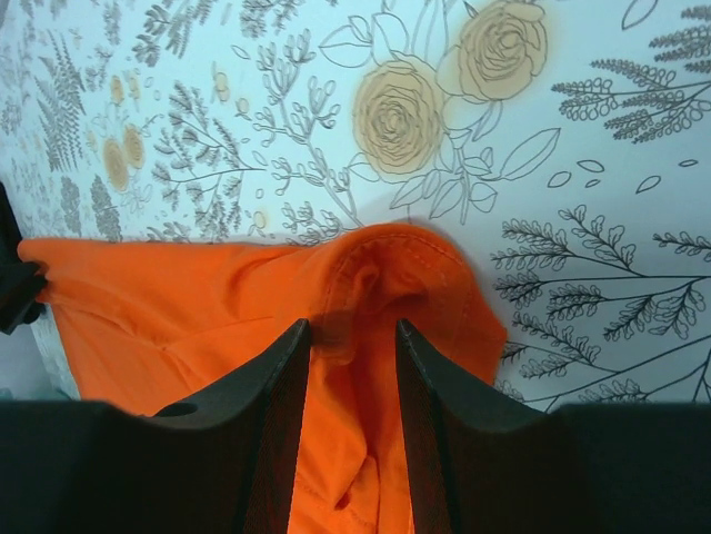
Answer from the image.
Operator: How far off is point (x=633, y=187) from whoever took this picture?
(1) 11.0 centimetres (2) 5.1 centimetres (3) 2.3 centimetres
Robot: 1
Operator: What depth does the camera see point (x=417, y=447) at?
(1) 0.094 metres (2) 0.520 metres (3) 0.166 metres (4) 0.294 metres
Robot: 1
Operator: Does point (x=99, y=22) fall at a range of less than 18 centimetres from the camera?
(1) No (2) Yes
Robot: 1
